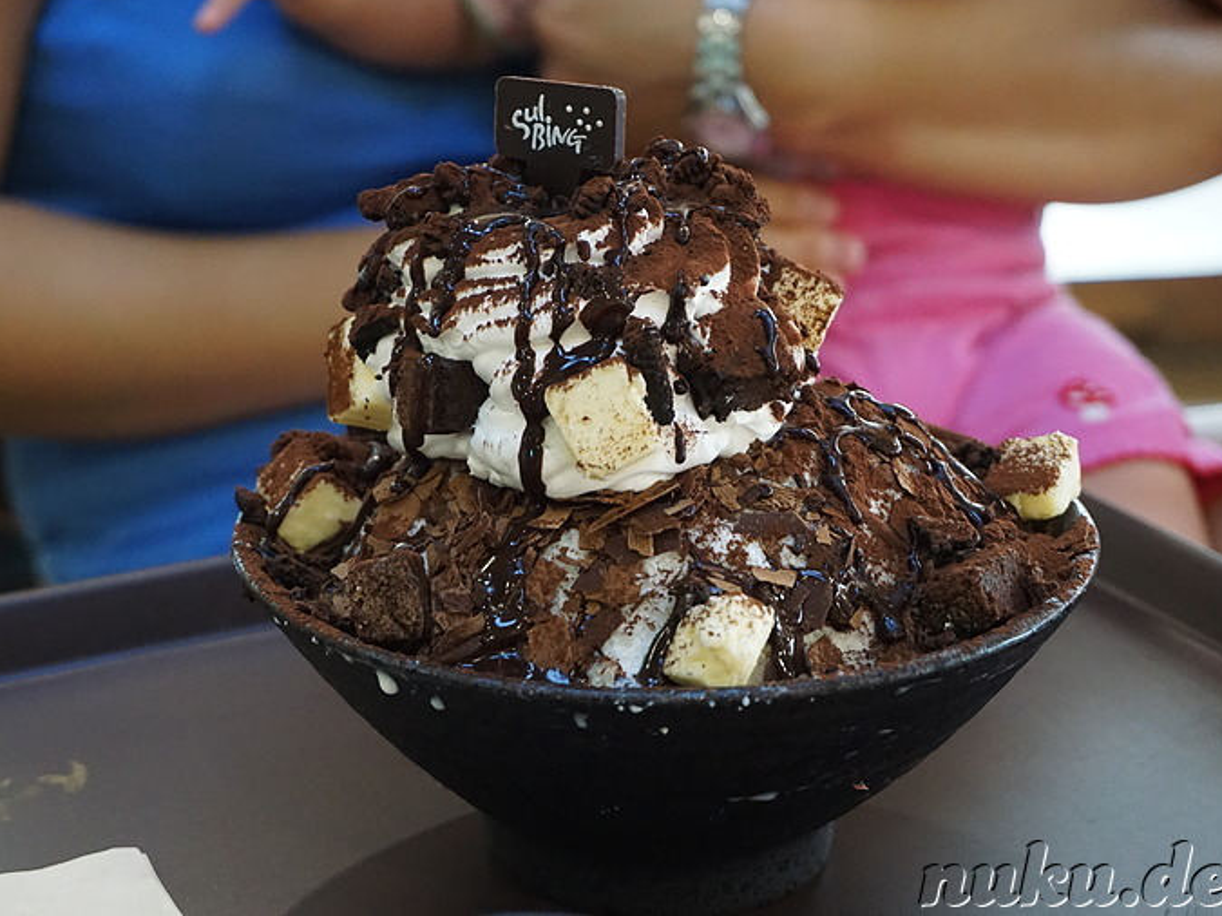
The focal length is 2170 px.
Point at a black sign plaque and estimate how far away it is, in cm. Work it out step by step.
Location: (560, 129)
Edges: (496, 114), (621, 143)
Size in the image = √((621 − 496)² + (143 − 114)²) = 128 px
Actual size ≈ 2.9 cm
Distance = focal length × actual size / size in the image = 2170 × 2.9 / 128 = 49.2 cm
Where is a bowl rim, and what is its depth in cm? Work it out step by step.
Location: (665, 692)
Edges: (274, 620), (1049, 627)
Size in the image = √((1049 − 274)² + (627 − 620)²) = 775 px
Actual size ≈ 15.8 cm
Distance = focal length × actual size / size in the image = 2170 × 15.8 / 775 = 44.2 cm
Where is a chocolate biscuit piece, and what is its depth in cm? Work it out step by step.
Location: (390, 598)
Edges: (388, 645), (391, 551)
Size in the image = √((391 − 388)² + (645 − 551)²) = 94 px
Actual size ≈ 2.0 cm
Distance = focal length × actual size / size in the image = 2170 × 2.0 / 94 = 46.2 cm
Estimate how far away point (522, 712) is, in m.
0.434
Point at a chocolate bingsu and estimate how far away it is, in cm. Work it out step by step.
Location: (636, 451)
Edges: (332, 386), (1092, 545)
Size in the image = √((1092 − 332)² + (545 − 386)²) = 776 px
Actual size ≈ 16.7 cm
Distance = focal length × actual size / size in the image = 2170 × 16.7 / 776 = 46.7 cm
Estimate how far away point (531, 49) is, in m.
0.837
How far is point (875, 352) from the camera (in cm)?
83.5
